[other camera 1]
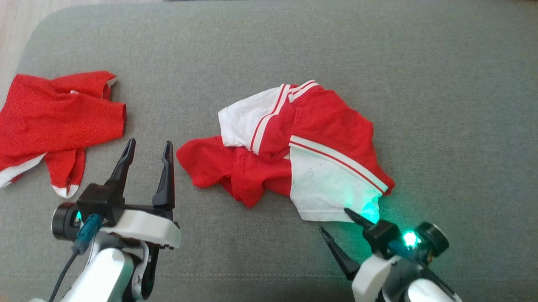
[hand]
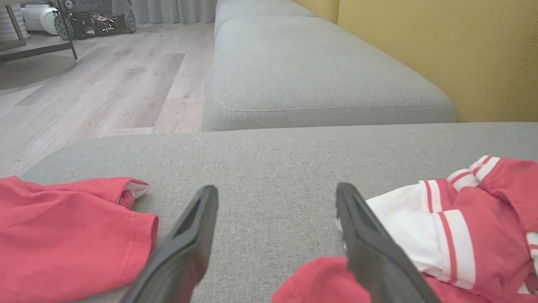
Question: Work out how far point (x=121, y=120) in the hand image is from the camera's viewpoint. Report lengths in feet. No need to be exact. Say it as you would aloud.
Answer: Four feet.

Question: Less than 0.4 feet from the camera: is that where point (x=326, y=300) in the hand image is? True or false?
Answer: False.

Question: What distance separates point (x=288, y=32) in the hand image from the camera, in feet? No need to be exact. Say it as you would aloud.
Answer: Four feet.

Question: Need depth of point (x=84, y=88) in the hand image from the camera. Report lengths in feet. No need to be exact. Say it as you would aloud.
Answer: Five feet.

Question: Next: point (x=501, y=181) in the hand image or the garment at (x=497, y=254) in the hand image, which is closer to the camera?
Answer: The garment at (x=497, y=254) in the hand image.

